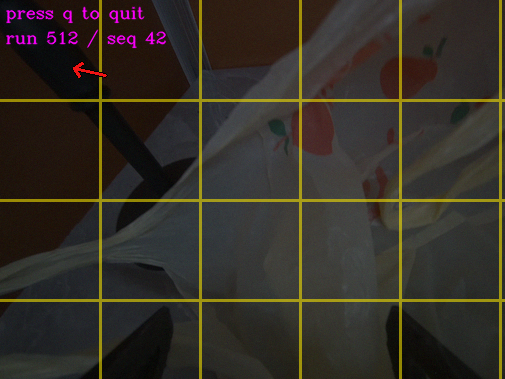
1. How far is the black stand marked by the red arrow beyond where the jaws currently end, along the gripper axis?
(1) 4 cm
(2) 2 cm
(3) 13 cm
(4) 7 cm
4
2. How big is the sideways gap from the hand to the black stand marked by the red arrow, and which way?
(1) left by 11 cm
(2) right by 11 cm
1
